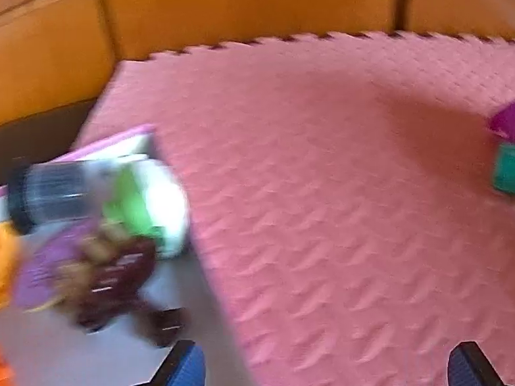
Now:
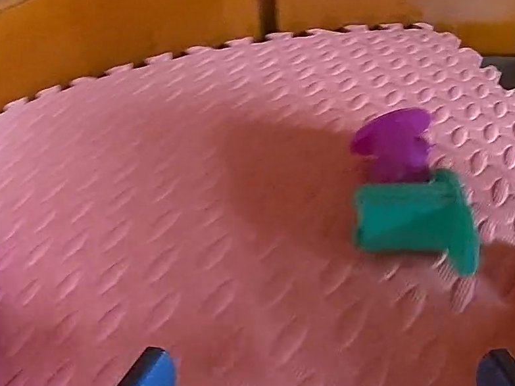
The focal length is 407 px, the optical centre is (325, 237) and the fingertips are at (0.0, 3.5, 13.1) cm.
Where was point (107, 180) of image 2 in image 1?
[286, 120]
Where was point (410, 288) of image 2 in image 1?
out of view
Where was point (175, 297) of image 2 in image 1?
[363, 206]
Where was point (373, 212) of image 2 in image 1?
[508, 164]
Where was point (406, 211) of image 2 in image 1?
out of view
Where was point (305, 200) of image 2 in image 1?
[452, 154]
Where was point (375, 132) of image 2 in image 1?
[504, 112]
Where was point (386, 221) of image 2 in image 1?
out of view
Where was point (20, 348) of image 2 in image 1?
[214, 233]
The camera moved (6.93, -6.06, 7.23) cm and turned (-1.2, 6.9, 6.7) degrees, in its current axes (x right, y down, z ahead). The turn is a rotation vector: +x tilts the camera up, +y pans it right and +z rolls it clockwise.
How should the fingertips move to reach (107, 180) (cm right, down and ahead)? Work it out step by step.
In image 1: (286, 120)
Lens distortion: too large to triangulate
Estimated depth ≈ 26.1 cm
Right of the camera ≈ -15.8 cm
Down from the camera ≈ -4.1 cm
From the fingertips = (right, down, depth) - fingertips = (-15.8, -4.1, 26.1) - (0.0, 3.5, 13.1) = (-15.8, -7.6, 13.0) cm
Between the fingers? no
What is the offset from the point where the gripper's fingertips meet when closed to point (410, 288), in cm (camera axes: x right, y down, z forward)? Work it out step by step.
In image 1: out of view, so can't triangulate
Estimated depth ≈ 21.1 cm
Right of the camera = (x - centre x) × depth / focal length = (410 - 325) × 21.1 / 407 = 4.4 cm
Down from the camera = (y - centre y) × depth / focal length = (288 - 237) × 21.1 / 407 = 2.6 cm
From the fingertips = (right, down, depth) - fingertips = (4.4, 2.6, 21.1) - (0.0, 3.5, 13.1) = (4.4, -0.9, 8.0) cm
Between the fingers? no
